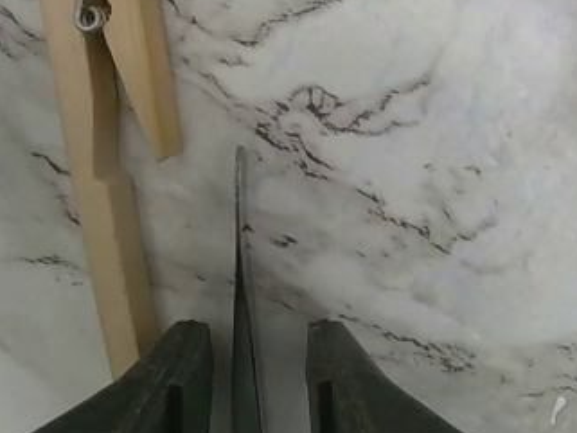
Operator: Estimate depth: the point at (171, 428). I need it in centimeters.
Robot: 10.0cm
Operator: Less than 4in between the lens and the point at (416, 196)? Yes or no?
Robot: no
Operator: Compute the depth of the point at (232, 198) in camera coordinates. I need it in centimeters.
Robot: 14.5cm
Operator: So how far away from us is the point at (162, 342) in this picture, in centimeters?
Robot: 12.8cm
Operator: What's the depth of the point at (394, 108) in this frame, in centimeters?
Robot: 14.0cm
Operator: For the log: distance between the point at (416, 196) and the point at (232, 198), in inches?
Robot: 1.5in
